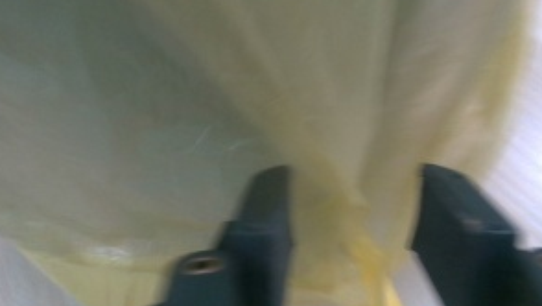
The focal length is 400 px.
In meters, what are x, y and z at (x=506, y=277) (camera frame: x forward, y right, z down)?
(0.068, 0.043, 0.023)

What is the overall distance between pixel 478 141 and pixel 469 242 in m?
0.20

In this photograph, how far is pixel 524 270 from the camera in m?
0.06

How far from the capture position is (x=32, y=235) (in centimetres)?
22.1

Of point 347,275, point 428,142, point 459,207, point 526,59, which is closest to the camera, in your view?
point 459,207

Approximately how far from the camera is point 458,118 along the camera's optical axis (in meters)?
0.25

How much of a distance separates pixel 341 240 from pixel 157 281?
0.10m

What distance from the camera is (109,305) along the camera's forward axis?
199 millimetres

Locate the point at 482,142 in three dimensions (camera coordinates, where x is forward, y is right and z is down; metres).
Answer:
(0.244, 0.136, -0.007)

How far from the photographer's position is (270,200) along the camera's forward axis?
9.1 centimetres

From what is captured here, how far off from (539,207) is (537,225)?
13mm

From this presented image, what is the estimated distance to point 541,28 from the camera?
0.31 m

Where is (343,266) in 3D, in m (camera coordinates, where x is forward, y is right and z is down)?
(0.201, 0.038, 0.058)

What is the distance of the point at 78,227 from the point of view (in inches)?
8.72

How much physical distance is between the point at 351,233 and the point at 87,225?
5.48 inches

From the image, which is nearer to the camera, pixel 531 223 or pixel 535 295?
pixel 535 295

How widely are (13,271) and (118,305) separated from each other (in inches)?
2.40

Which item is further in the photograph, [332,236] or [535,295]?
[332,236]

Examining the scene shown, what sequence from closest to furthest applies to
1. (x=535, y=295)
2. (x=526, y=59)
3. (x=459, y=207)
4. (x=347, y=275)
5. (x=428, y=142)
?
(x=535, y=295) → (x=459, y=207) → (x=347, y=275) → (x=428, y=142) → (x=526, y=59)

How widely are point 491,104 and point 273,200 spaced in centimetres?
23.4

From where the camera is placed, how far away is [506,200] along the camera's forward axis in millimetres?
219

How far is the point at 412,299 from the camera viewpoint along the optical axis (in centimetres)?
19.0

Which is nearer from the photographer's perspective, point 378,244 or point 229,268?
point 229,268
